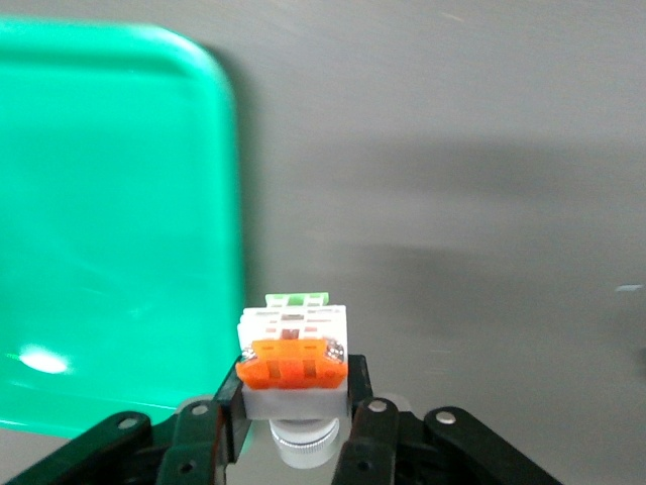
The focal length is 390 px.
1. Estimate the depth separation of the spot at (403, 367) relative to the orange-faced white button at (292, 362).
184 mm.
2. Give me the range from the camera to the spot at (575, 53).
208 mm.
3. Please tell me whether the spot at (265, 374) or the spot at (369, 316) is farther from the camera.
The spot at (369, 316).
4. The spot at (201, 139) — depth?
249 mm.
